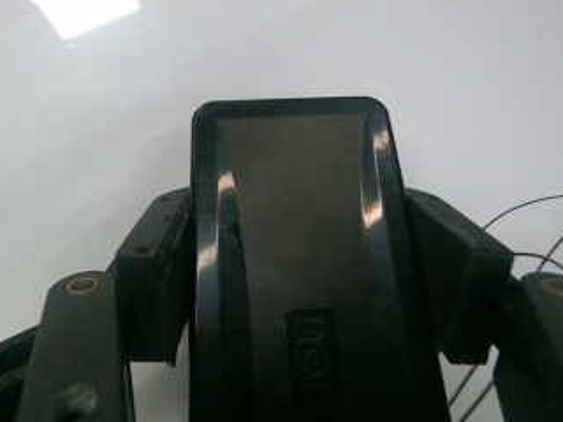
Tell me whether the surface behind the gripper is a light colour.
Yes, the surface is a light whitish grey.

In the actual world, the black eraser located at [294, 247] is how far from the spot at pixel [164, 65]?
10.2 centimetres

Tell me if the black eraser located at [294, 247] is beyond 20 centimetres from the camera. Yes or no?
no

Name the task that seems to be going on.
Gripping a dark handheld object

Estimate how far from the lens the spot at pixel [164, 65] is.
14.2 centimetres

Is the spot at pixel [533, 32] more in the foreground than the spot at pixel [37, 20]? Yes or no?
no

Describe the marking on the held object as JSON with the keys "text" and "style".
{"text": "deli", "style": "raised or embossed lettering in a dark rectangle"}

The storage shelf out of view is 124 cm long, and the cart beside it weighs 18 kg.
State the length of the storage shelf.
124 cm

